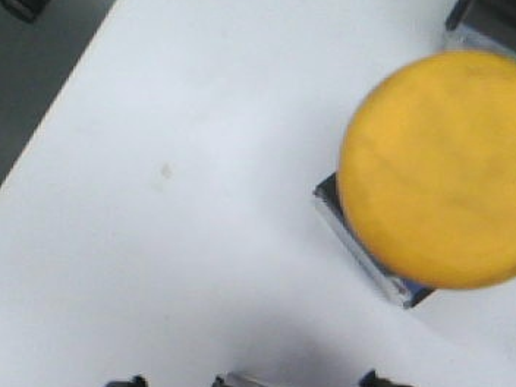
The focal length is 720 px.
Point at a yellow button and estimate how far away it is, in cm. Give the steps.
Position in the image: (459, 169)
Endpoints: (460, 52), (460, 288)
Size in the image = 288 − 52 = 236 px
Real size ≈ 3.7 cm
Distance = focal length × real size / size in the image = 720 × 3.7 / 236 = 11.3 cm
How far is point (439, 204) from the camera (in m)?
0.112
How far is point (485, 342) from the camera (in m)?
0.185
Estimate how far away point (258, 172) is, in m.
0.189
